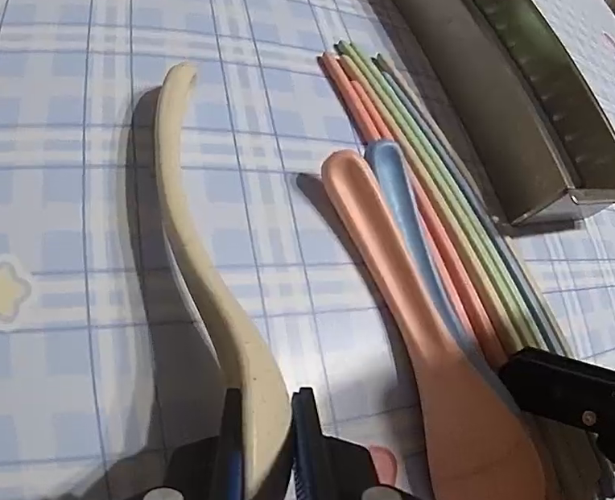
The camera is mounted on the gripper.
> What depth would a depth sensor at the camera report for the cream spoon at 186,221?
Approximately 13.3 cm.
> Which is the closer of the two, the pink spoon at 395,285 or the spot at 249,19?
I'd say the pink spoon at 395,285.
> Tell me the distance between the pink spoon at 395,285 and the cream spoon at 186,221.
Best guess: 7.2 cm.
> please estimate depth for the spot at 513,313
Its depth is about 18.6 cm.
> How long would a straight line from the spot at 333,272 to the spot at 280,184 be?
They're about 3.5 cm apart.
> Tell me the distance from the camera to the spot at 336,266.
The spot at 336,266 sits about 16.4 cm away.
